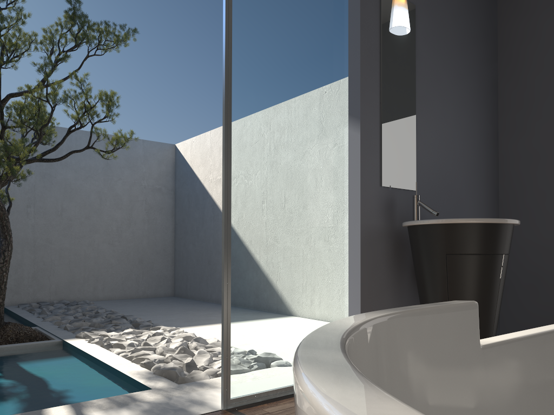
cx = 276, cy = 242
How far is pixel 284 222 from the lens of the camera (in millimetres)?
2686

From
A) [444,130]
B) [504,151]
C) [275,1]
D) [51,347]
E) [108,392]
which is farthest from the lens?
[51,347]

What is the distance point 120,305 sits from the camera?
712cm

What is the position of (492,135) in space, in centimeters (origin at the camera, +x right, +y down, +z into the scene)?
(174, -87, 388)

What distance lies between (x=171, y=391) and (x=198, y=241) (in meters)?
5.33

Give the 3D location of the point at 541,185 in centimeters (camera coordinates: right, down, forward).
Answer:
(203, -43, 367)

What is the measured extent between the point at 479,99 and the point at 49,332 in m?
4.45

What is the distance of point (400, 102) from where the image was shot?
314 centimetres

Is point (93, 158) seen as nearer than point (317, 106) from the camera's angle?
No

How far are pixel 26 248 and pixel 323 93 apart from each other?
596 centimetres

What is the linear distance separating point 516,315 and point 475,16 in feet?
7.80

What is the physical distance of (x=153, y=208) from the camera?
27.6 ft

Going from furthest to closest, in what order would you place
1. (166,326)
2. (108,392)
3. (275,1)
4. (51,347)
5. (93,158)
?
(93,158) → (166,326) → (51,347) → (108,392) → (275,1)

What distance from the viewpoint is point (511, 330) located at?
3.83 metres

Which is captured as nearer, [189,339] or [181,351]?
[181,351]

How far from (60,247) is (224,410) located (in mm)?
5988

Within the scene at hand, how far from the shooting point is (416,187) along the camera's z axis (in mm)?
3057

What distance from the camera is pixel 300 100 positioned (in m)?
2.77

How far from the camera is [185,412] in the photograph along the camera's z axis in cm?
237

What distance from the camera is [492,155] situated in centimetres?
388

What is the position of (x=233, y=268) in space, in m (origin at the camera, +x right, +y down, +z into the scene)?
(-0.22, 0.14, 2.47)

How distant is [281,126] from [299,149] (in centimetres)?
17

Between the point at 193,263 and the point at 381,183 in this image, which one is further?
the point at 193,263
